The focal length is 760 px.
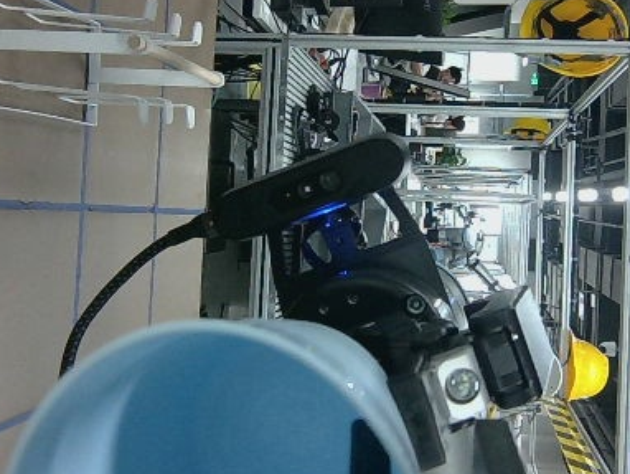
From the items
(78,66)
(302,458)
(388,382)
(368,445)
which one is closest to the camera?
(368,445)

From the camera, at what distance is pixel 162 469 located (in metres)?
0.192

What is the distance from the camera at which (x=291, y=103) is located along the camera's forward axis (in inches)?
83.39

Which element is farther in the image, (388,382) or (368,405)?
(388,382)

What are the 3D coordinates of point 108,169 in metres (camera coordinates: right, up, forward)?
(-0.282, 0.093, 1.067)

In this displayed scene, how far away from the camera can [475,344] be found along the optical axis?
21.1 centimetres

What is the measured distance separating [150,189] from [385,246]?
0.943 m

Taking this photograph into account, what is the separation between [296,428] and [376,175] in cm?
12.7

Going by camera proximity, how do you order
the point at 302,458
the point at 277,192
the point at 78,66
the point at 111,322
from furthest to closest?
1. the point at 111,322
2. the point at 78,66
3. the point at 277,192
4. the point at 302,458

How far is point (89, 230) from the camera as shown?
3.372 feet

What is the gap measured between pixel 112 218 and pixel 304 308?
0.850 metres

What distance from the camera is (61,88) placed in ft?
3.063

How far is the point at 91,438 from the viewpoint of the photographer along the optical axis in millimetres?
167

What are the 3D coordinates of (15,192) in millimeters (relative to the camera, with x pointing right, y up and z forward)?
(-325, 49, 859)

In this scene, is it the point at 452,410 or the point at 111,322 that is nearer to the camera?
the point at 452,410

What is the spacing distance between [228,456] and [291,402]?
0.022 metres

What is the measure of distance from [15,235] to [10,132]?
0.112 metres

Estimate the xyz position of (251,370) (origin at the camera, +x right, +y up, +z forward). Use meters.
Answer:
(-0.017, -0.035, 0.206)

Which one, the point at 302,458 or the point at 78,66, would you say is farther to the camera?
the point at 78,66

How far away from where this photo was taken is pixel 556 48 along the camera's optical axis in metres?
1.842

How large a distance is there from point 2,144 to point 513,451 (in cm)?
79.0

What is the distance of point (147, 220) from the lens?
1.211 m

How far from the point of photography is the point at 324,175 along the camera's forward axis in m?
0.313
